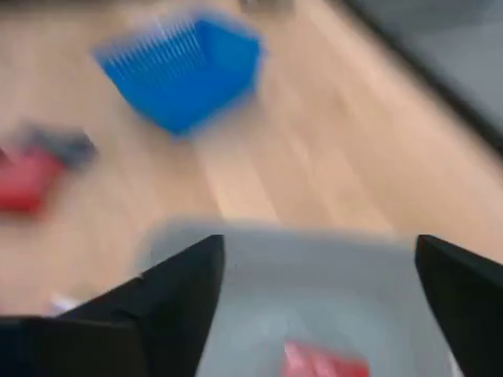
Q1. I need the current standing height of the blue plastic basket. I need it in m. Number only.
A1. 0.059

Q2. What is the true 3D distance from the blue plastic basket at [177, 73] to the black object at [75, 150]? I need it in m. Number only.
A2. 0.151

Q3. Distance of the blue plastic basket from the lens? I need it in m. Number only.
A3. 0.417

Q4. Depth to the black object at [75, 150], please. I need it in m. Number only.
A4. 0.338

